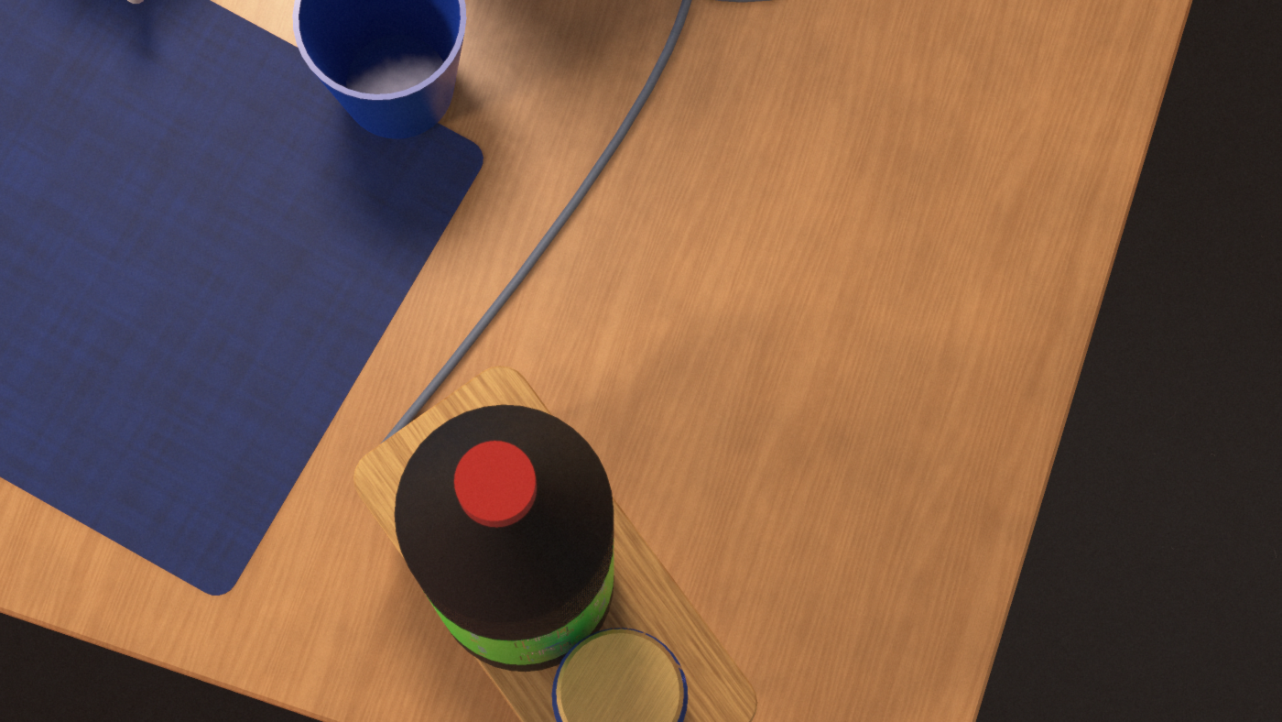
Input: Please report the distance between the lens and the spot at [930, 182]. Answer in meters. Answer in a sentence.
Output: The range from the camera to the spot at [930, 182] is 1.36 m.
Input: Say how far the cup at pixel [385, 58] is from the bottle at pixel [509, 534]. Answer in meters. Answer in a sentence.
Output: The segment joining the cup at pixel [385, 58] and the bottle at pixel [509, 534] has a length of 0.49 m.
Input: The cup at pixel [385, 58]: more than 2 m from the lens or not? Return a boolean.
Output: false
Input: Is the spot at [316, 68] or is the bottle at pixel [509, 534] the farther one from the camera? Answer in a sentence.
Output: Comparing the bottle at pixel [509, 534] and the spot at [316, 68], the more distant object is the spot at [316, 68].
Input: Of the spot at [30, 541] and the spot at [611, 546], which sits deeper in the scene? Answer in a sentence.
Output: Of the spot at [30, 541] and the spot at [611, 546], the one farther from the camera is the spot at [30, 541].
